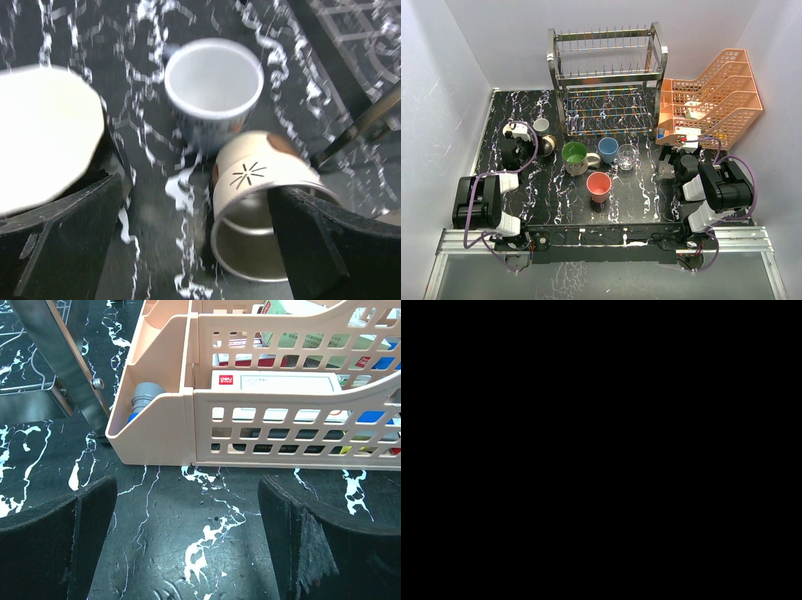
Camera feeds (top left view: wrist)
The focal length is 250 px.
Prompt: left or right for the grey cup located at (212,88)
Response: Going by the photo, right.

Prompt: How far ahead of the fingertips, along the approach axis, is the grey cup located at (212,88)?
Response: 72mm more.

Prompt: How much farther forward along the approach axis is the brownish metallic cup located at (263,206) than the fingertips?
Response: 14mm more.

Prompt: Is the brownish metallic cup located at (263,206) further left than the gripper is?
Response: Nope

